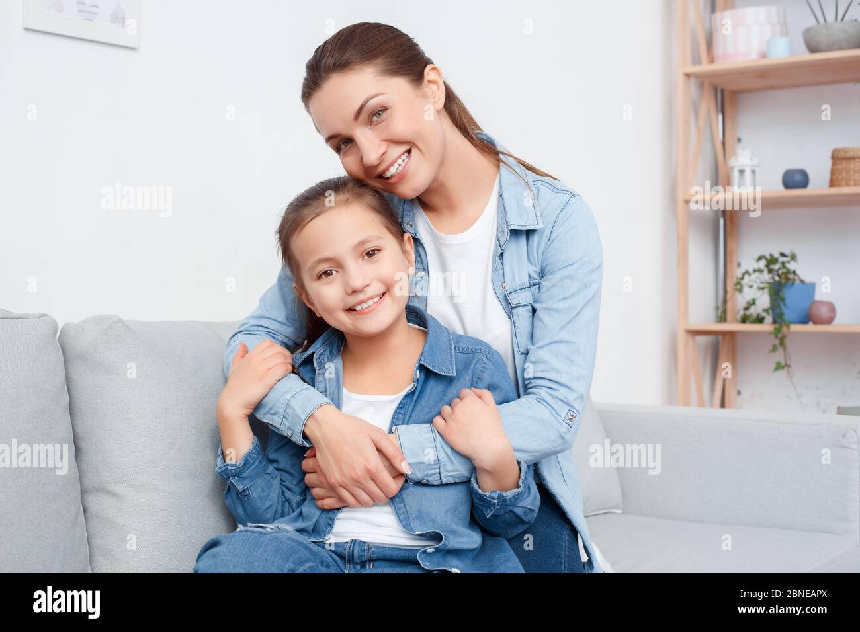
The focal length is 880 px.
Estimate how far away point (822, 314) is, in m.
3.033
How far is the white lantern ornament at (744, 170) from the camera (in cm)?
320.3
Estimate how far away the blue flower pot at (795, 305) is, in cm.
308.8
